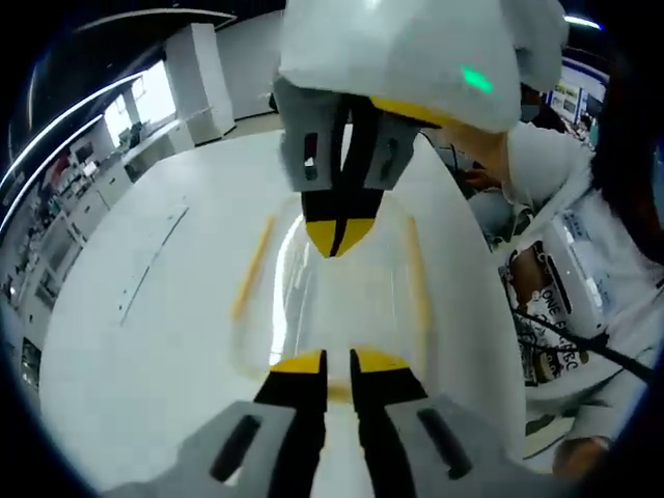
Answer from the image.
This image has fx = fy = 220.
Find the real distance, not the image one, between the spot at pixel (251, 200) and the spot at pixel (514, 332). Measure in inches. Looks like 17.6 in.
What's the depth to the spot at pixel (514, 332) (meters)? Roughly 0.173 m from the viewpoint.
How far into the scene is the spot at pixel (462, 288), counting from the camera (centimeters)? It's about 22.2 cm away.
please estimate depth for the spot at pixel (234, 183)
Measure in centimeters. About 42.9 cm from the camera.
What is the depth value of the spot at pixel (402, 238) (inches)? The spot at pixel (402, 238) sits about 11.1 in away.
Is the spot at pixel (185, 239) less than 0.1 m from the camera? No.
